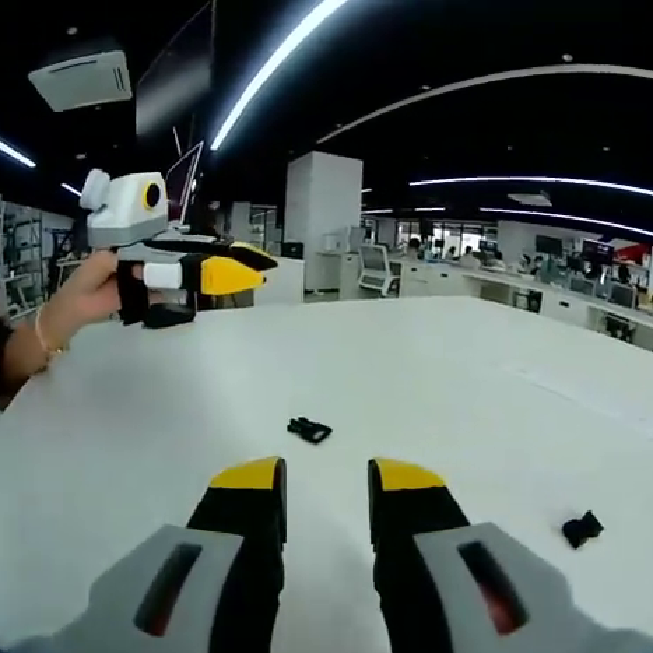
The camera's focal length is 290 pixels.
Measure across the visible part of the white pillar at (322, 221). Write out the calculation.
Physical size ≈ 137.1 cm
Edges: (286, 220), (359, 223)
Size in pixels = √((359 − 286)² + (223 − 220)²) = 73 px
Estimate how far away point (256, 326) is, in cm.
48.7
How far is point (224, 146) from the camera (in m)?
4.191
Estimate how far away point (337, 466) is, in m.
0.181
